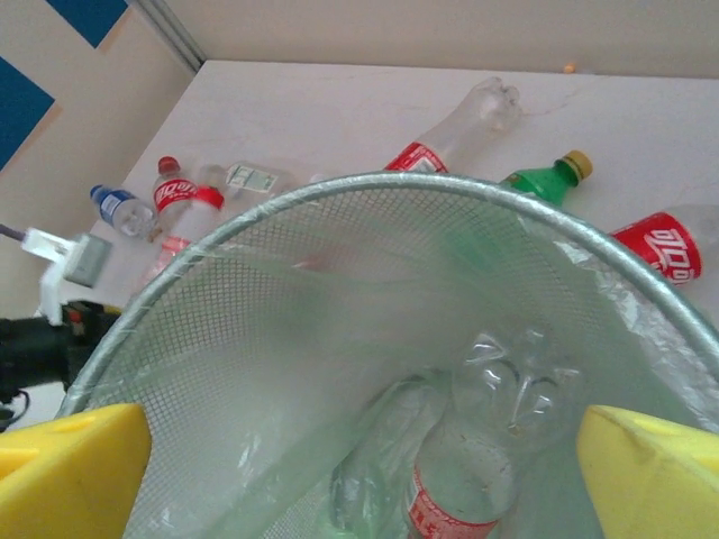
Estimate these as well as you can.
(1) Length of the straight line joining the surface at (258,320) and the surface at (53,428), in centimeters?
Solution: 17.5 cm
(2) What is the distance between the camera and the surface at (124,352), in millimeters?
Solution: 209 mm
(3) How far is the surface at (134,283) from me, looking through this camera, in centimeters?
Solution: 62.8 cm
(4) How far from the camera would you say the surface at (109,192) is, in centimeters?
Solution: 64.4 cm
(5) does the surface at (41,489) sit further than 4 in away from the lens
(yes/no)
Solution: no
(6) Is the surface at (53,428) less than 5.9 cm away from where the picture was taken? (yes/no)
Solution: no
